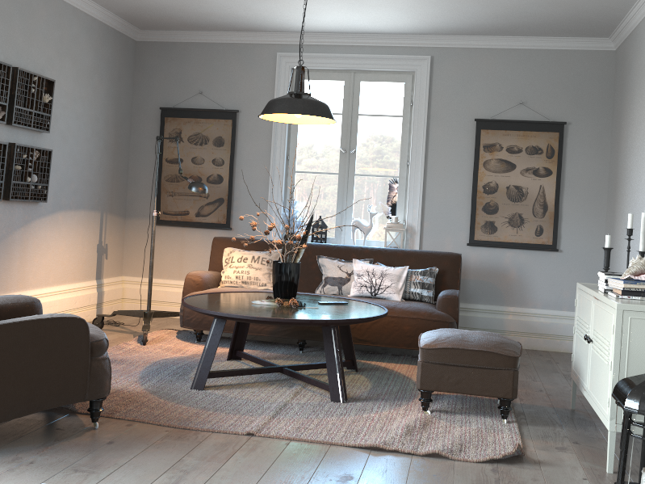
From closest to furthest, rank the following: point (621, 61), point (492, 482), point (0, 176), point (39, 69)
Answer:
point (492, 482) → point (0, 176) → point (39, 69) → point (621, 61)

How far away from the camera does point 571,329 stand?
6.21 meters

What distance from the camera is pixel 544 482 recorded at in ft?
9.93

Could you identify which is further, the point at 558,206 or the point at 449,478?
the point at 558,206

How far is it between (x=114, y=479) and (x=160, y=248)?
4311mm

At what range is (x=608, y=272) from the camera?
3751mm

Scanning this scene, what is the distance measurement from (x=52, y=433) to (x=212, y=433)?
0.72m

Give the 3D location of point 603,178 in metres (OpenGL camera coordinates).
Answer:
(2.45, 0.55, -6.16)

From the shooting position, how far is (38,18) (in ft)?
17.8

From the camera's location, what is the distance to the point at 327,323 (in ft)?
13.2

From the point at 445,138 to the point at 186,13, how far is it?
2530mm

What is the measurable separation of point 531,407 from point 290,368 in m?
1.50

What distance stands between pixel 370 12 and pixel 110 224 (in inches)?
121

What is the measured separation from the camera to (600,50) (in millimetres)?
6135

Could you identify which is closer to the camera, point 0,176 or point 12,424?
point 12,424

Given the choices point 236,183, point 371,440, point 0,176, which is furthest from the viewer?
point 236,183

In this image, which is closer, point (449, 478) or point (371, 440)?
point (449, 478)

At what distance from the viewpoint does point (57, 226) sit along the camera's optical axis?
5894 mm

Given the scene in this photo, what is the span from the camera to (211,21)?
6382mm

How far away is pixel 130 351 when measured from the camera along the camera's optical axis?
514 centimetres

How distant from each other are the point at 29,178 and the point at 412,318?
119 inches

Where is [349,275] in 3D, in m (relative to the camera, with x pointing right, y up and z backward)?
(0.21, -0.27, -5.74)

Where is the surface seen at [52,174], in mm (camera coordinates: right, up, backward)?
(-2154, 542, -5754)
